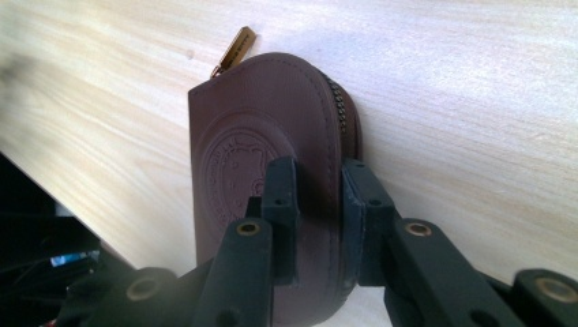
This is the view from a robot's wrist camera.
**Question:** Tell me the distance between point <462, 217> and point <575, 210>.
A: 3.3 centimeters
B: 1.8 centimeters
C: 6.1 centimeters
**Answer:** A

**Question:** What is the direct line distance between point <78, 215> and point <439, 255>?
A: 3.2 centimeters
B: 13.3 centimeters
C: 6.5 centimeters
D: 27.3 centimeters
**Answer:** D

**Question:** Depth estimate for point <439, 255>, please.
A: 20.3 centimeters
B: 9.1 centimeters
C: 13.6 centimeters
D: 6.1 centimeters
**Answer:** D

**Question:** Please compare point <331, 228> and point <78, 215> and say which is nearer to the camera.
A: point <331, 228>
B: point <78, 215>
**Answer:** A

